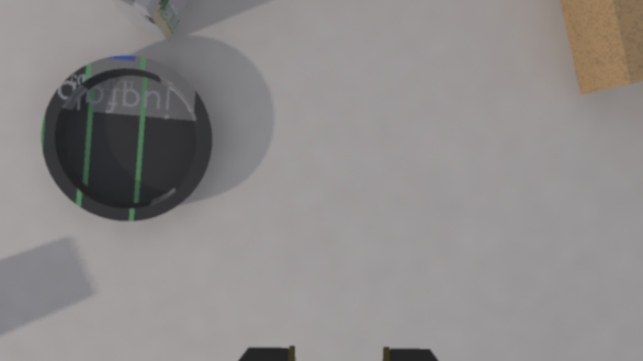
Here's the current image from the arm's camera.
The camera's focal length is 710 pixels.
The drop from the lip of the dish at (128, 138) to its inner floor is 7 mm.
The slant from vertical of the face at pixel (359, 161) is 90°.
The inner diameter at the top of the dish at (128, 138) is 44 mm.
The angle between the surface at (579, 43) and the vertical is 0°.
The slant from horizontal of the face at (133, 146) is 0°.
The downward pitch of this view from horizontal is 85°.
